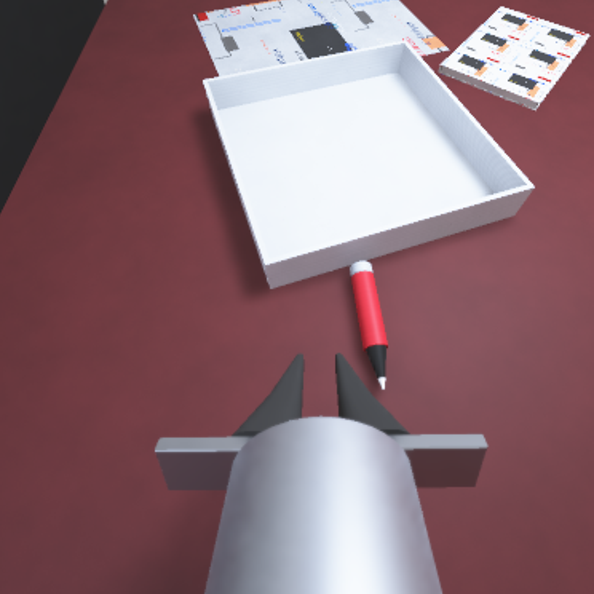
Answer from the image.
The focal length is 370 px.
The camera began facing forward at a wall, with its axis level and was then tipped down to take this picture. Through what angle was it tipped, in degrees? 62 degrees
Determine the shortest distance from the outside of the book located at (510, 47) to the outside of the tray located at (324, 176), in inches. 1.8 inches
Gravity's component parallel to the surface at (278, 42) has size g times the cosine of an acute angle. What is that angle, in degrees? 90 degrees
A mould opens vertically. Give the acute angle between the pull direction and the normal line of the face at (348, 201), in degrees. 0 degrees
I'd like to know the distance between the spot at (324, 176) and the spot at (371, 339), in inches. 7.1 inches
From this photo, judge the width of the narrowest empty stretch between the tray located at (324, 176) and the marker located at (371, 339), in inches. 0.3 inches
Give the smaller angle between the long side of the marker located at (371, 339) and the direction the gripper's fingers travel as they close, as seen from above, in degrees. 85 degrees
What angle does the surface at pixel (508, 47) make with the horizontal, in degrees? 0 degrees
